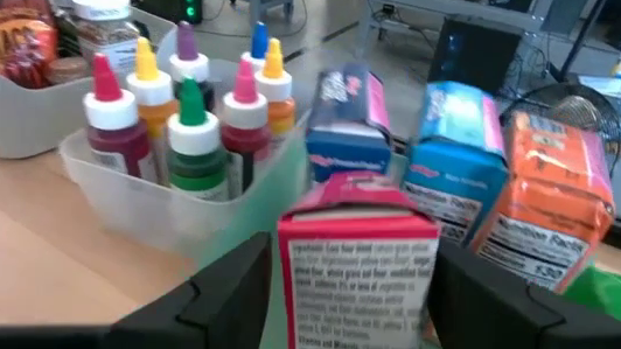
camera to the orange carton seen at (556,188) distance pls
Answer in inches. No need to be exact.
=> 6 inches.
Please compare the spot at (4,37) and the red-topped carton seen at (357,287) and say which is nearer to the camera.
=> The red-topped carton seen at (357,287).
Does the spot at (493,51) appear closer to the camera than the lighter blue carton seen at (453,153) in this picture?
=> No.
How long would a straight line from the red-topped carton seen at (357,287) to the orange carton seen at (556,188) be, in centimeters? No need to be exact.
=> 10 centimeters.
